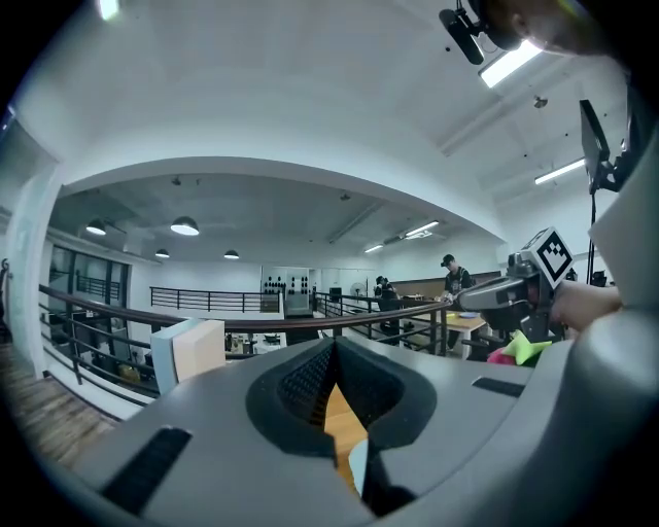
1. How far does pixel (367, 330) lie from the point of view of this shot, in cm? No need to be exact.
Close to 273 centimetres.
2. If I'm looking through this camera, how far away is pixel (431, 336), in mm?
About 1482 millimetres from the camera.
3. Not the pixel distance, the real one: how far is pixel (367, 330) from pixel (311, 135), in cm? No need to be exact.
~301 centimetres
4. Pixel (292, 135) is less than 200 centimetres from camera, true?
yes
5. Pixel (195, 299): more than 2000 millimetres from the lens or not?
yes
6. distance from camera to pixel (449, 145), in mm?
Looks like 1761 millimetres.
